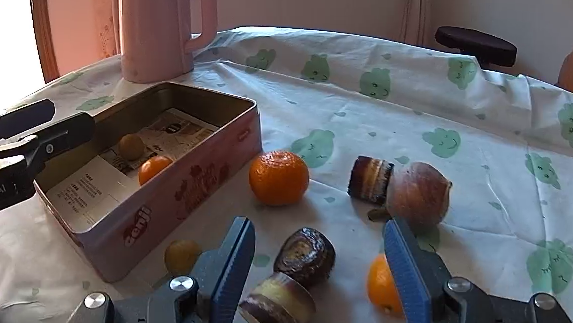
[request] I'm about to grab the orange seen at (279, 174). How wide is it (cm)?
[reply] 4.5
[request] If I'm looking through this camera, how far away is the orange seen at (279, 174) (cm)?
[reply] 21.8
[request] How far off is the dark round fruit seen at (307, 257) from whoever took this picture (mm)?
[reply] 165
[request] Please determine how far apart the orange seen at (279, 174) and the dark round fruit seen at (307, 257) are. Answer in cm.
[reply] 7.1
